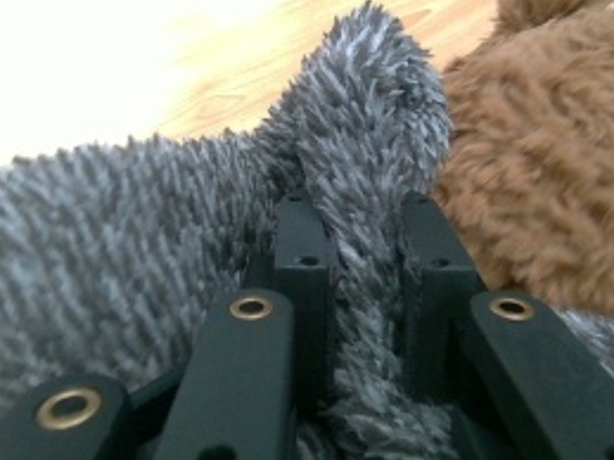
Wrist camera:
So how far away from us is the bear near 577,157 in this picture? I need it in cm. about 13.8 centimeters
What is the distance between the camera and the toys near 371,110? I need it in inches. about 4.4 inches
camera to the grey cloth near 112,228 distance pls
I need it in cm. about 10.6 centimeters
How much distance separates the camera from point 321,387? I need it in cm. about 8.6 centimeters
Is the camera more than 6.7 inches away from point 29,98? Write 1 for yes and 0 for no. 1
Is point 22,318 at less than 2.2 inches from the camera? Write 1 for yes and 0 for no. 0
